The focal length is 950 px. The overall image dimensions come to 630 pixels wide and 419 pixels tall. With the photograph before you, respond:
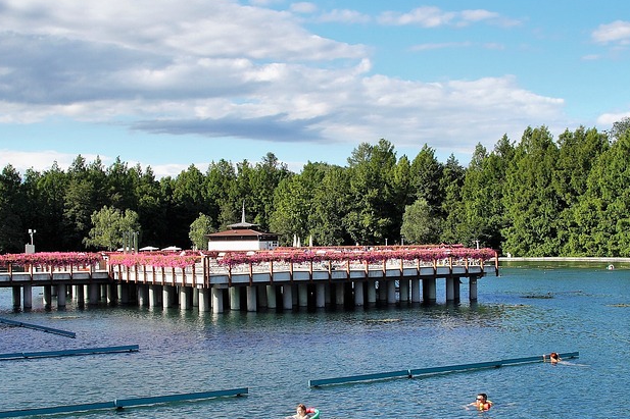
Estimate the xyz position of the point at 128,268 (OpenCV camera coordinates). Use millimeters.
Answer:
(-13890, 4442, 71223)

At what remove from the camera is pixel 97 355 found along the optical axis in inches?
1669

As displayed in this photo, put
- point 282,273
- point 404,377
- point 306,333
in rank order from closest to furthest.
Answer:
point 404,377, point 306,333, point 282,273

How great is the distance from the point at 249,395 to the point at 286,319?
2588 centimetres

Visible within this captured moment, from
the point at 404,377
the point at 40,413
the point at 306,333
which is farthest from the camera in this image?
the point at 306,333

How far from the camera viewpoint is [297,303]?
2602 inches

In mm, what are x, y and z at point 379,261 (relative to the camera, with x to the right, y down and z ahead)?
(4465, 3634, 65916)

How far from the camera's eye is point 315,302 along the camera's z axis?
217 feet

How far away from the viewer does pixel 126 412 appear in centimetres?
2952

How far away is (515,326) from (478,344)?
8484mm

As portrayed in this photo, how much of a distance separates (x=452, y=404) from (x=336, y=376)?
6277mm

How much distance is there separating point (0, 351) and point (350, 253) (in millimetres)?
31817

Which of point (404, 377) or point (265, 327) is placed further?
point (265, 327)

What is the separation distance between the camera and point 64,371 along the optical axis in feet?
123

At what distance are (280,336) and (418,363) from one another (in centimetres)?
1152

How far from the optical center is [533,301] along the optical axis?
7103 centimetres

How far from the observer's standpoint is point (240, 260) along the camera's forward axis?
203 ft

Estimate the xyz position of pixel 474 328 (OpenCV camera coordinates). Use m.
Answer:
(8.72, 6.56, 51.91)

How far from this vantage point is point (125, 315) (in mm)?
64821

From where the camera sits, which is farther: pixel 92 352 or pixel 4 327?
pixel 4 327

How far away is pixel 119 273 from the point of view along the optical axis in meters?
72.5

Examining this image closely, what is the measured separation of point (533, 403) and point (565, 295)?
48888 millimetres

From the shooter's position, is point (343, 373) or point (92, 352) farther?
point (92, 352)
